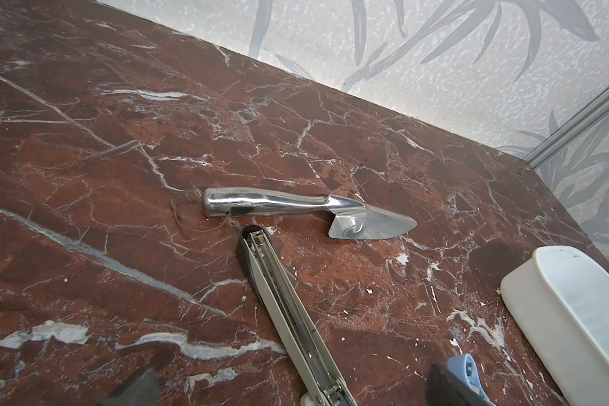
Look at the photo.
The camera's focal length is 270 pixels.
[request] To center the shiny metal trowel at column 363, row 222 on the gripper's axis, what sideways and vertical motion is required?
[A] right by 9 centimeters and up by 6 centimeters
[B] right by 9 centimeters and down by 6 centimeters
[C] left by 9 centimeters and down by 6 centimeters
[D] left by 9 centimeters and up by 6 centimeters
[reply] B
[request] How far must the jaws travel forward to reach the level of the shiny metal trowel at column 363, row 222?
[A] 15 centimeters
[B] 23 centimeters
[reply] B
